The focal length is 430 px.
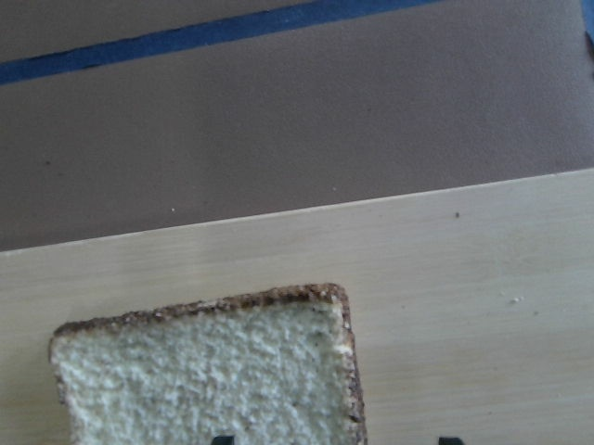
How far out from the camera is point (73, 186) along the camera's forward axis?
189 millimetres

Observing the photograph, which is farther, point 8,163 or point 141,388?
point 8,163

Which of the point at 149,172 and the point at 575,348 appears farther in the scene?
the point at 149,172

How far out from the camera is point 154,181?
0.186 m

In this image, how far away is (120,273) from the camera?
0.559 feet

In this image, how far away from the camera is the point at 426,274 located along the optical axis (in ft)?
0.522

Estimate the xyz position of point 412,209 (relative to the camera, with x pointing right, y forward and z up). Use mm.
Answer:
(43, 162, 4)

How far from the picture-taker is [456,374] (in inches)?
6.13

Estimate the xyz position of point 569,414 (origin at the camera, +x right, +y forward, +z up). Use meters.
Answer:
(0.096, 0.151, -0.069)

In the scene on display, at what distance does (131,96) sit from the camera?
0.619 feet

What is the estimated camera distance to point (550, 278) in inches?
6.09

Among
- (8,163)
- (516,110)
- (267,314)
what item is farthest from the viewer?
(8,163)

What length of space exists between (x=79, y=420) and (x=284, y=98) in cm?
14.7

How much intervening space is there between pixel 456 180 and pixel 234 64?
10.5 centimetres

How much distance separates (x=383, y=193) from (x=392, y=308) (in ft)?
0.154

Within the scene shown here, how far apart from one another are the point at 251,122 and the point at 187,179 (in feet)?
0.120

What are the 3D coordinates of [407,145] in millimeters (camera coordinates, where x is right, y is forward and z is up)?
(45, 176, 31)

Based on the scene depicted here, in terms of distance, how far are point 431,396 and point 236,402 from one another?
7.0 cm

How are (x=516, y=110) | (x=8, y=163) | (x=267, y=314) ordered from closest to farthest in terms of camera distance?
(x=267, y=314) < (x=516, y=110) < (x=8, y=163)

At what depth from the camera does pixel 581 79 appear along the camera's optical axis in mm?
170

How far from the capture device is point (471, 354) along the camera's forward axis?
15.6cm

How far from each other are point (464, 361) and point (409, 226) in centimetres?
5.2

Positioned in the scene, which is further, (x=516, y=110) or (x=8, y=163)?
(x=8, y=163)
